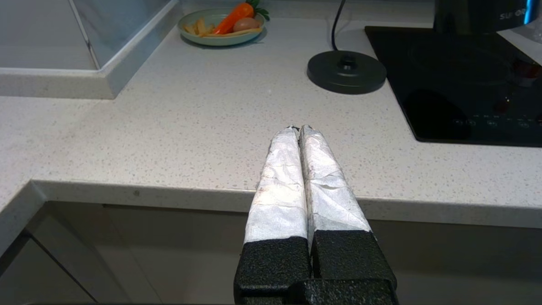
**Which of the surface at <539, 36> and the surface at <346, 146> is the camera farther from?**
The surface at <539, 36>.

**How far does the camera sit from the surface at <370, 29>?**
70.7 cm.

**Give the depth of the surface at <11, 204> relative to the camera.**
33.3 cm.

